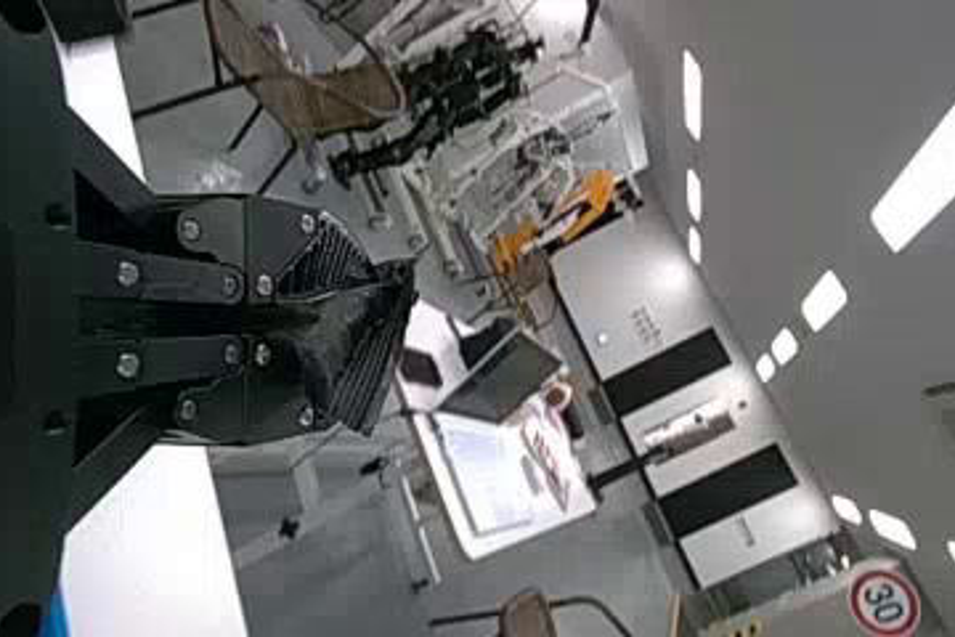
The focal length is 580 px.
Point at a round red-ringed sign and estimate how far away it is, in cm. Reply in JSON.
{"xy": [887, 601], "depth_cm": 394.4}
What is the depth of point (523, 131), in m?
4.764
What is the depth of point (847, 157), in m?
3.508
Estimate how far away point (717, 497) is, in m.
9.166
